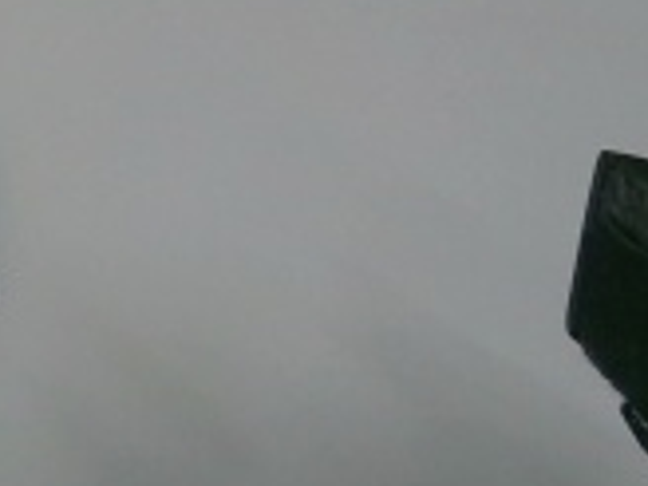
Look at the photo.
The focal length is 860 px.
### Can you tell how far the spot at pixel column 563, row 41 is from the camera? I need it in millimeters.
280 mm.

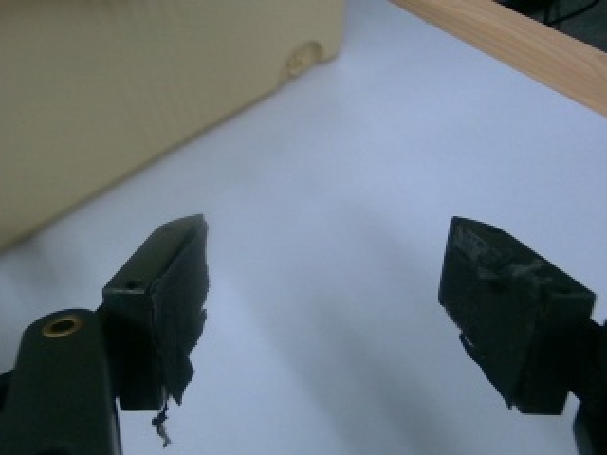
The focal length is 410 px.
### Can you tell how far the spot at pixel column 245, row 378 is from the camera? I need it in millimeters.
222 mm.

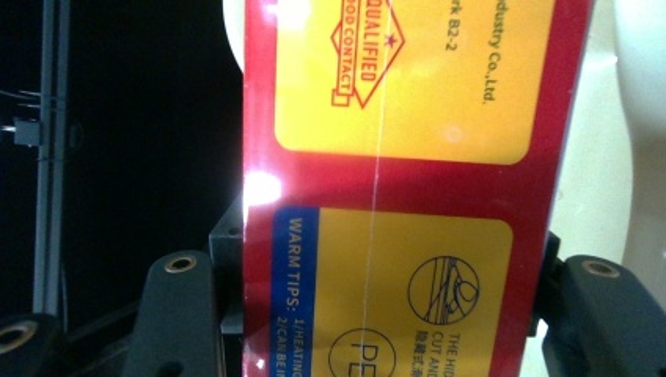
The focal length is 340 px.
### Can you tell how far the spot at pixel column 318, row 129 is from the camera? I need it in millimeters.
63 mm.

